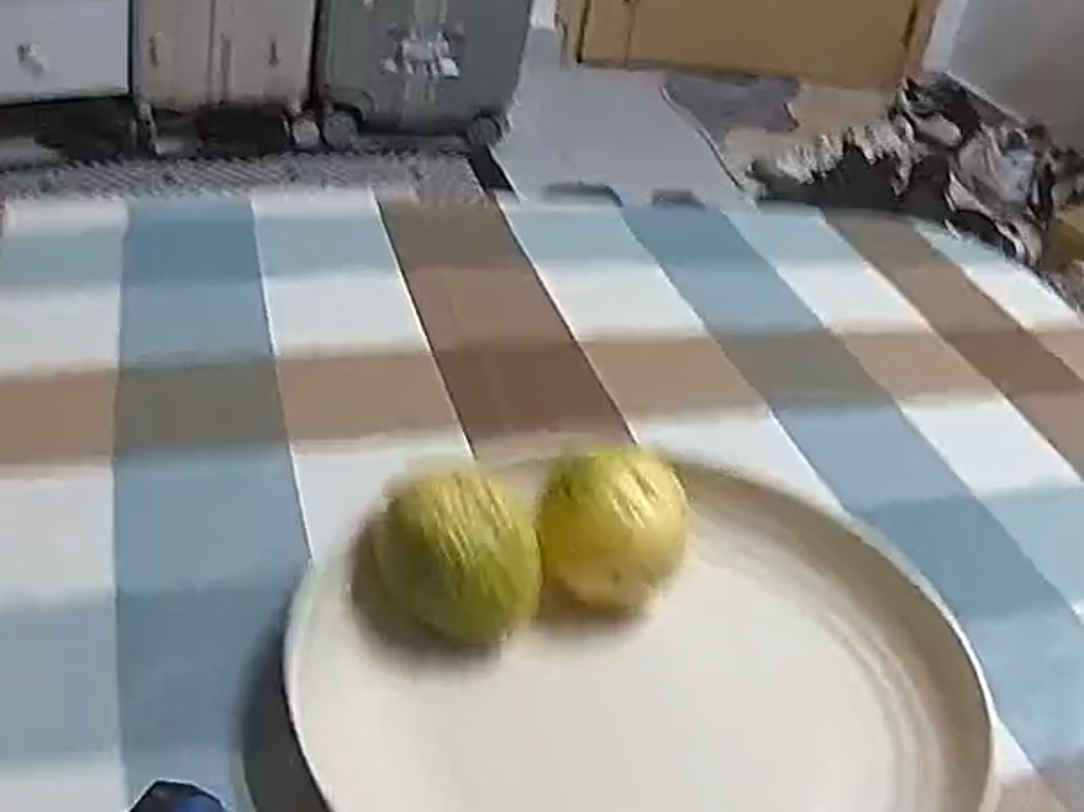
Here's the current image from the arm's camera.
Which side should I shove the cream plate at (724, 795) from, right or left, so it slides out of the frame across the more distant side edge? Right.
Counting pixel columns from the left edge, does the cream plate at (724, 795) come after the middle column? Yes.
